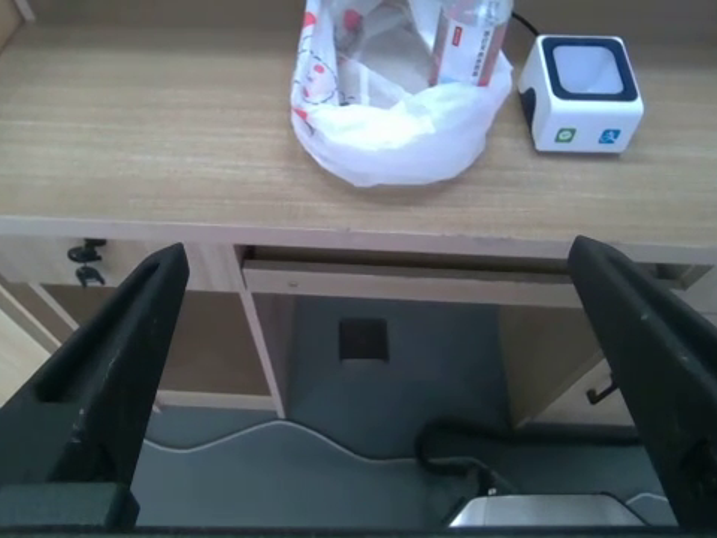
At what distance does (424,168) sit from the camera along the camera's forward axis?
461 mm

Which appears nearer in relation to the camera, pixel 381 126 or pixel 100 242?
pixel 381 126

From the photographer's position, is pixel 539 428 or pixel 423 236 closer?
pixel 423 236

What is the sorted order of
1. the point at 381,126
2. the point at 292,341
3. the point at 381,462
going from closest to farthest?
the point at 381,126 → the point at 381,462 → the point at 292,341

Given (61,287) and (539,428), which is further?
(539,428)

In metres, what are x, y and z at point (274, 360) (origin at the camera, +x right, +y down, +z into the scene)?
(-0.146, 0.159, 0.840)

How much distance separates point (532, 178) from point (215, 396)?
74.8 centimetres

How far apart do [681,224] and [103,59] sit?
657mm

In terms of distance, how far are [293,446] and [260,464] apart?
3.00 inches

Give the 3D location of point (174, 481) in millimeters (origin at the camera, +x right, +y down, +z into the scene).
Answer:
(-377, 435, 980)

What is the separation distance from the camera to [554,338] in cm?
90.2

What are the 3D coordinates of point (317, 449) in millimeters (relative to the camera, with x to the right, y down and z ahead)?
(-89, 382, 1038)

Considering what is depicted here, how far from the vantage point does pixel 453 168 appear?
47.5 cm

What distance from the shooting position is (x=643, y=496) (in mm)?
1035

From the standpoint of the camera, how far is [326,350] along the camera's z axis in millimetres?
1168

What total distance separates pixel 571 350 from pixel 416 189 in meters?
0.493

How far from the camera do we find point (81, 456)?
0.244 feet

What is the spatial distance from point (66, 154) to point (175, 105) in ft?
0.415

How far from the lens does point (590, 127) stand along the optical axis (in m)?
0.509

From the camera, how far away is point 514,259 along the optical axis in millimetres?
548

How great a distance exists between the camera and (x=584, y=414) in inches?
38.65

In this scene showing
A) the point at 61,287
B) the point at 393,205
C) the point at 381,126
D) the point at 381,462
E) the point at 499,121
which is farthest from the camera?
the point at 381,462

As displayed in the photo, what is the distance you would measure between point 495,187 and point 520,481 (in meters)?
0.765
